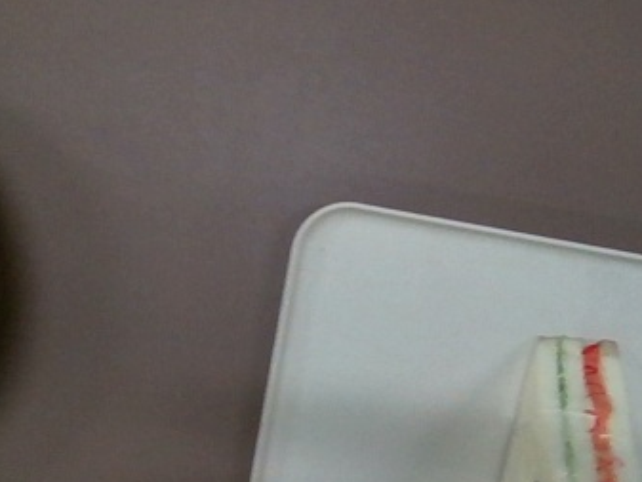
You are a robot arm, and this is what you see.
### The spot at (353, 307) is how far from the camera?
approx. 0.460 m

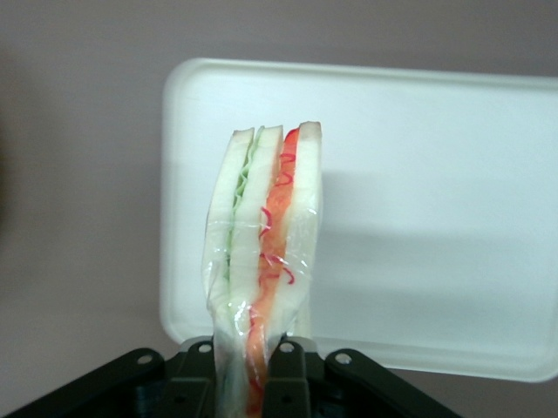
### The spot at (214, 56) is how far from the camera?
approx. 0.296 m

